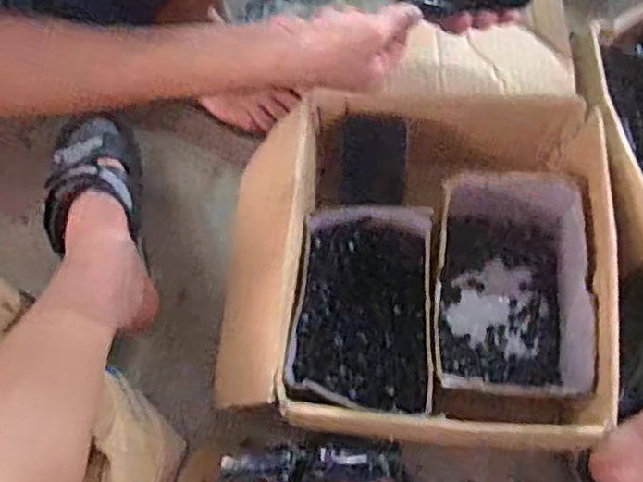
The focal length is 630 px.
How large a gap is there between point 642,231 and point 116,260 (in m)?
0.52

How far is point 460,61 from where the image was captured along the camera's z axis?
63.6 centimetres

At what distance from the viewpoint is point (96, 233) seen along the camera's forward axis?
0.64 m

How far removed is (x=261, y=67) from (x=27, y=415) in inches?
13.03

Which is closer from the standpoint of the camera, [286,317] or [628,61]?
[286,317]

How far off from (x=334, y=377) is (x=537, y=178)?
282mm

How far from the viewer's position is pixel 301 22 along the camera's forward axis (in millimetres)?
474

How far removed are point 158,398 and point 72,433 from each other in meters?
0.16

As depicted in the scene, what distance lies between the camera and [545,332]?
65.2 cm

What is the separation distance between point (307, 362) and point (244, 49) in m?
0.29

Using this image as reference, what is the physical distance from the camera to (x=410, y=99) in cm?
62.9

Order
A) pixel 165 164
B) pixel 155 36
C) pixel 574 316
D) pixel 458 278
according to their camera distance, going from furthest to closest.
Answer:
pixel 165 164
pixel 458 278
pixel 574 316
pixel 155 36

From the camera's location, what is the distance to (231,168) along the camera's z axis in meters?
0.76

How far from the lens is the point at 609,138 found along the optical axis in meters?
0.60

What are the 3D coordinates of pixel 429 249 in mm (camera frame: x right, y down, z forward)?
(106, 8, 606)

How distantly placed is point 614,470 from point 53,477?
48.2 centimetres

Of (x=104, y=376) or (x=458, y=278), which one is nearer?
(x=104, y=376)

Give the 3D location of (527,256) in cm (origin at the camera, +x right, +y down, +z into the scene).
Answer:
(22.9, 1.7, 68.5)

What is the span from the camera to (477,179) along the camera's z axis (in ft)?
2.09

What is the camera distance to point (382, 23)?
1.563ft

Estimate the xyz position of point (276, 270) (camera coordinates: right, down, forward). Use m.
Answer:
(-0.042, 0.028, 0.584)

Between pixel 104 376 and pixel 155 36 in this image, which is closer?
pixel 155 36

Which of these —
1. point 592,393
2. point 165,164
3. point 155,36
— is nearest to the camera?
point 155,36
